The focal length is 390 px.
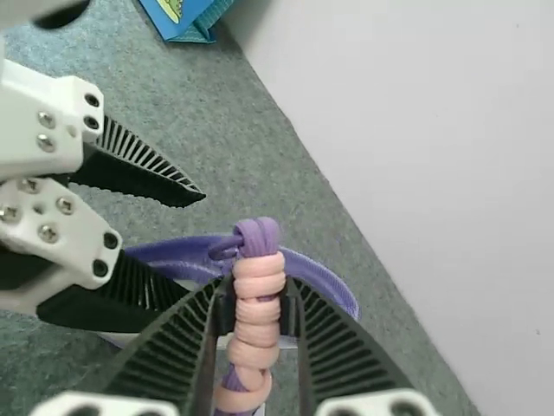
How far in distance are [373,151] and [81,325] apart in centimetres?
44.2

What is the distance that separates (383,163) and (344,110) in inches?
3.46

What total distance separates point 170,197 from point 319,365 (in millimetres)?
114

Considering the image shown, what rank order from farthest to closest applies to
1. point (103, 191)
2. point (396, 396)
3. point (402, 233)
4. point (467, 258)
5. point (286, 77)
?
point (286, 77), point (402, 233), point (467, 258), point (103, 191), point (396, 396)

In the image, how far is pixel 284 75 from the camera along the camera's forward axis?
57.5cm

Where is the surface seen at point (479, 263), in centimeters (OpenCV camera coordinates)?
(22.8, 6.5, 46.3)

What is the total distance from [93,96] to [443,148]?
40.1cm

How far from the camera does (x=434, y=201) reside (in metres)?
0.48

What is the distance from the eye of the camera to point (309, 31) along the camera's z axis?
1.728 feet

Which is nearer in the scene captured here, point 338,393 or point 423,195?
point 338,393

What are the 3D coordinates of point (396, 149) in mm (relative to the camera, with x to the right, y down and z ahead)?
(138, -74, 491)

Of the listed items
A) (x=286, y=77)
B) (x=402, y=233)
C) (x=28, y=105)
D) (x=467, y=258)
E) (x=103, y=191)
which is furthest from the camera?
(x=286, y=77)

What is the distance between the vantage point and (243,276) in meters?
0.12

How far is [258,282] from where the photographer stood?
0.12 meters

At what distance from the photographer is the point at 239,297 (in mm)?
116

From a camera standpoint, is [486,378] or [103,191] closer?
[103,191]

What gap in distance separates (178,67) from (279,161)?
7.22 inches

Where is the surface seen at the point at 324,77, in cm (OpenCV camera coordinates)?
(5.1, -17.8, 53.0)

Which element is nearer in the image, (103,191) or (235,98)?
(103,191)

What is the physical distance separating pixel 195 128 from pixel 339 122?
19.3 cm

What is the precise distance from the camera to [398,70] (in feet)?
1.51

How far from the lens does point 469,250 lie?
0.47 metres

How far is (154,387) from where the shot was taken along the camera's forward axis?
0.256 ft
